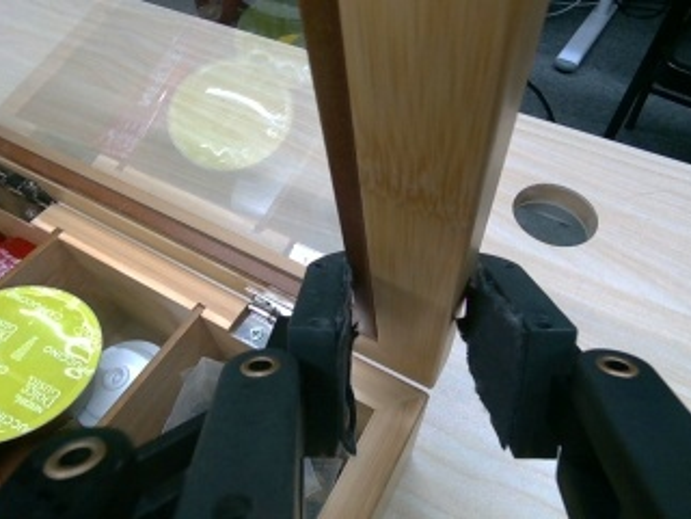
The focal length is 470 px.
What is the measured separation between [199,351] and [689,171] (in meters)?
0.315

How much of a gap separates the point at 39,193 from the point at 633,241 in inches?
11.68

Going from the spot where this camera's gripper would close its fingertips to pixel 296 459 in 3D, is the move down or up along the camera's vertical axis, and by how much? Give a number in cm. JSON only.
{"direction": "down", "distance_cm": 1.6}

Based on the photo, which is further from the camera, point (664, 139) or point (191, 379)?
point (664, 139)

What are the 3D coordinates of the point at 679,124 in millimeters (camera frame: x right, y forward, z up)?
(933, 1257, 378)

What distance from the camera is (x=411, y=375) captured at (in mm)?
138

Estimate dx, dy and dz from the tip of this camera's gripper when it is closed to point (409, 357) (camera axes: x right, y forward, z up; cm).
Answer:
(0.2, 0.8, -1.9)

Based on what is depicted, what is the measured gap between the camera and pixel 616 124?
2.979 feet

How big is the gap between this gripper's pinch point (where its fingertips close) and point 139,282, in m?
0.103

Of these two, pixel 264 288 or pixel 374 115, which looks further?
pixel 264 288

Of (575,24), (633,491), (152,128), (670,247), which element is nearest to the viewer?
(633,491)

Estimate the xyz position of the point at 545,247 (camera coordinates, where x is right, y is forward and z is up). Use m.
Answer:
(0.114, 0.261, 0.007)

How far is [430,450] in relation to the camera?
0.199 meters

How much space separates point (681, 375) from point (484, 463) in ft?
0.350

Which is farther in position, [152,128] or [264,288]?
[152,128]

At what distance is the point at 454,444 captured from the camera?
20.1 centimetres

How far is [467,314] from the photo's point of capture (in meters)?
0.095

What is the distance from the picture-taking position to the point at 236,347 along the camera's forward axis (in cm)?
15.8

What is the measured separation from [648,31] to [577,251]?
1760 mm

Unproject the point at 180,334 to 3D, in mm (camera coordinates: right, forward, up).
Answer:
(-53, 154, -24)

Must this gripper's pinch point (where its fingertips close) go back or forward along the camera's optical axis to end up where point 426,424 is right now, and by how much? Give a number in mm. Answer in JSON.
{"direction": "forward", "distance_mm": 94}

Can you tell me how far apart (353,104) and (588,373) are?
50 millimetres

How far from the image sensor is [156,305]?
0.175m

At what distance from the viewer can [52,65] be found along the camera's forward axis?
0.384 metres

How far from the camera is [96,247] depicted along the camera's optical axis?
17.6 cm

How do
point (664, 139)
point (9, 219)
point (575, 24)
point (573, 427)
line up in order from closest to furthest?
point (573, 427)
point (9, 219)
point (664, 139)
point (575, 24)

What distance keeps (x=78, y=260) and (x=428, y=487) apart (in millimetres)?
167
